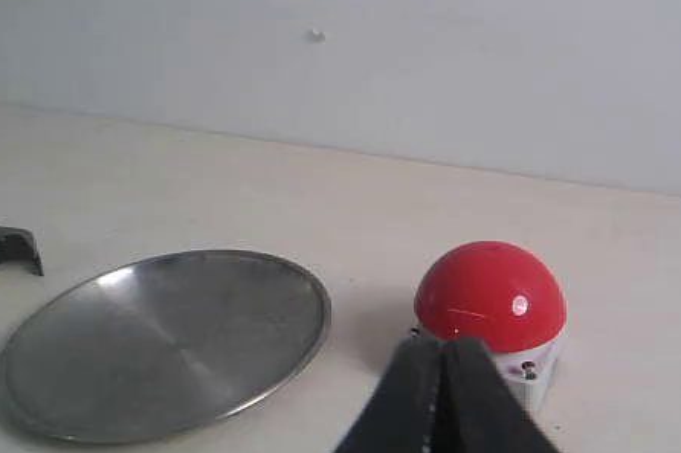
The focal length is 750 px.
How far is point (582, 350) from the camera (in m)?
0.487
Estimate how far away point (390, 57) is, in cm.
74.9
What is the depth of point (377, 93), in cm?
77.4
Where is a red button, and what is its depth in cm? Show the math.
Position in the image: (487, 295)
Opposite edges: (434, 262), (559, 352)
Size in the image = sqrt((559 - 434)**2 + (352 - 262)**2) = 154 px
Real size ~ 9.3 cm
Distance from the camera = focal length * real size / size in the image = 750 * 9.3 / 154 = 45.3 cm
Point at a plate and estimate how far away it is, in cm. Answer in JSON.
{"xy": [161, 339], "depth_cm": 50.3}
